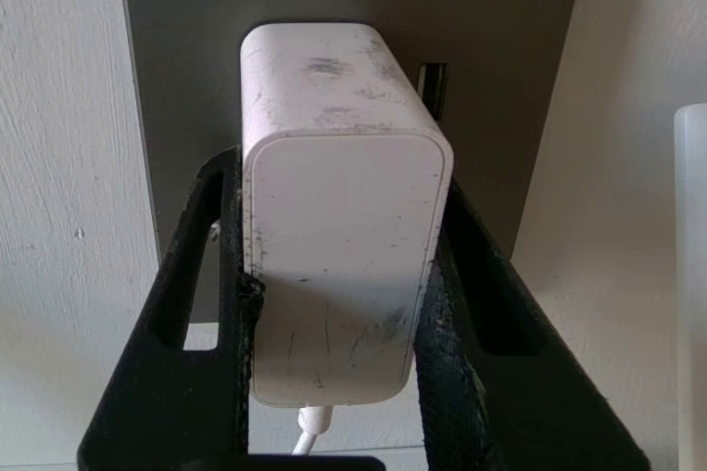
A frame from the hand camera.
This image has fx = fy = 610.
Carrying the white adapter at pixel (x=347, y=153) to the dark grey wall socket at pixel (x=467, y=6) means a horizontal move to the right in the frame.
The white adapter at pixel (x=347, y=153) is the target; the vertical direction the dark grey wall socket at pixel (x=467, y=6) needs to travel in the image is down.
